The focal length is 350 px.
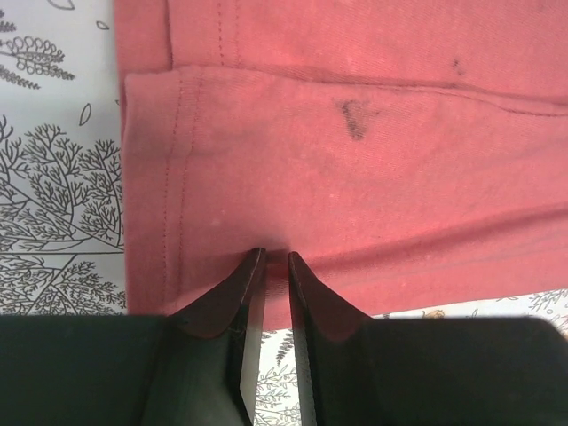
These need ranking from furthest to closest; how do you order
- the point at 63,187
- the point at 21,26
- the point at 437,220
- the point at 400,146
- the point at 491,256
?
the point at 491,256, the point at 437,220, the point at 400,146, the point at 63,187, the point at 21,26

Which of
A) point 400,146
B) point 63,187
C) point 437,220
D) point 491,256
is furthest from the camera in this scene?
point 491,256

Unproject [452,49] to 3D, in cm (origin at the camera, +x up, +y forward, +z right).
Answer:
(6.1, 12.6, 6.4)

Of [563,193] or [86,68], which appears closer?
[86,68]

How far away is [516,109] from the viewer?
145mm

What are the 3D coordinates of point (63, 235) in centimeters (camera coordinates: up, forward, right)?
(-0.7, 12.5, -7.7)

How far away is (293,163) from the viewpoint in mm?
133

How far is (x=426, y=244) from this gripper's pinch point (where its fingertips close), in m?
0.08

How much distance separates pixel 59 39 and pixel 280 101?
6.7 centimetres

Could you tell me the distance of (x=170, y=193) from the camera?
0.409 feet

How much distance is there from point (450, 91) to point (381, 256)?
78mm

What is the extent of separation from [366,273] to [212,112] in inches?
4.23

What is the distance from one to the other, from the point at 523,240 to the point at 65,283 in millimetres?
223

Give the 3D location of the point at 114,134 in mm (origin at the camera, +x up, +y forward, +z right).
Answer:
(26, 112, -52)

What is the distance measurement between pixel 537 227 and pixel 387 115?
11.7 cm

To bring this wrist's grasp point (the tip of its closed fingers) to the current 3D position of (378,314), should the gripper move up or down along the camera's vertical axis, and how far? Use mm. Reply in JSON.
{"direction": "down", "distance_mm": 36}

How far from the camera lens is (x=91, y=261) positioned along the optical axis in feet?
0.44

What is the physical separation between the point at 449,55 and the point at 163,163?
0.363ft

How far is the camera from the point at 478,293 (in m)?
0.21

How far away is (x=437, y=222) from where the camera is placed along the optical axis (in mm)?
166

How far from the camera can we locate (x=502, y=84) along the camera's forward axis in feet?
0.45

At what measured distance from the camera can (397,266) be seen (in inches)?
6.87

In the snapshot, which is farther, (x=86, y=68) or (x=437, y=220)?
(x=437, y=220)

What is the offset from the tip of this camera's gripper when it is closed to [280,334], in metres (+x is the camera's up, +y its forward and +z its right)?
(-0.044, 0.033, 0.003)

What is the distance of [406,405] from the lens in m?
0.03

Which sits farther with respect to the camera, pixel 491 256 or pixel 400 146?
pixel 491 256

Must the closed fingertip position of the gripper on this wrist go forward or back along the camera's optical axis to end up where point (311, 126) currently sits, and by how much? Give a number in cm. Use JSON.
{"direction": "back", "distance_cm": 2.2}
